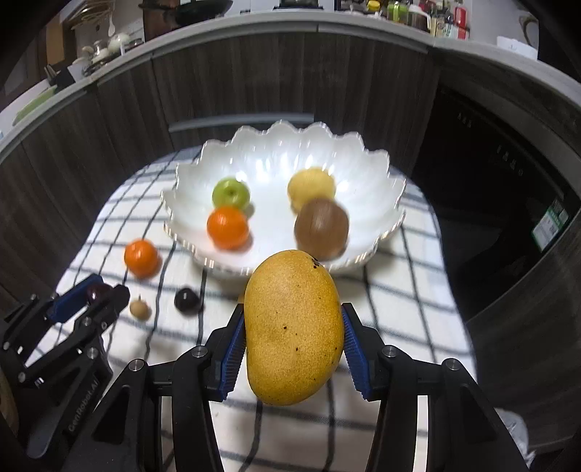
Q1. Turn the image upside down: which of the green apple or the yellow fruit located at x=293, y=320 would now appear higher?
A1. the yellow fruit

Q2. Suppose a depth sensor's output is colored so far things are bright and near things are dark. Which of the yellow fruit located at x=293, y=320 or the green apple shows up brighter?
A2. the green apple

